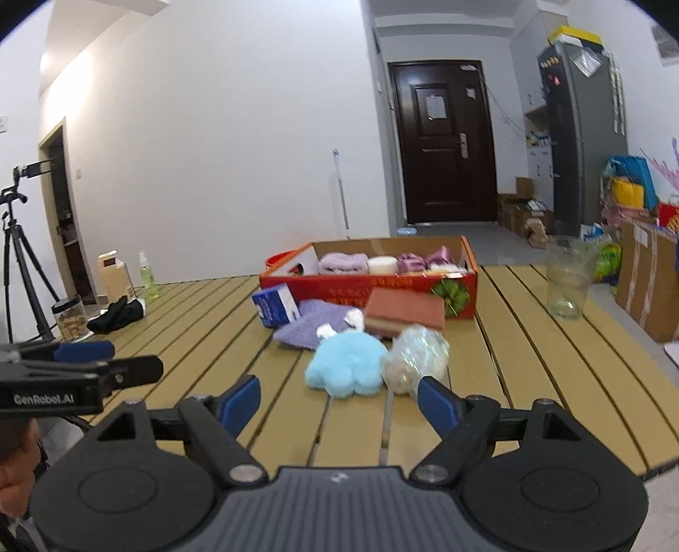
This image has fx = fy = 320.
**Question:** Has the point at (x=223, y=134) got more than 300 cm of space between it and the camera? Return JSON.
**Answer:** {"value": false}

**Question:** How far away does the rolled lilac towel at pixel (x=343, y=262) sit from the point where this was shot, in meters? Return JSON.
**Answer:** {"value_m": 0.617}

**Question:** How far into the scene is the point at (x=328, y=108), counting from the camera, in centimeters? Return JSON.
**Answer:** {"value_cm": 145.9}

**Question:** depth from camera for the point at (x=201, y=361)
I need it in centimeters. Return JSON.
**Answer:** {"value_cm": 40.0}

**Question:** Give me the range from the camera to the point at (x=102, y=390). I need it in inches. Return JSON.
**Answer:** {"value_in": 4.9}

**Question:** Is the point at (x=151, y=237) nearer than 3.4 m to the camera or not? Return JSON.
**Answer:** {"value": true}

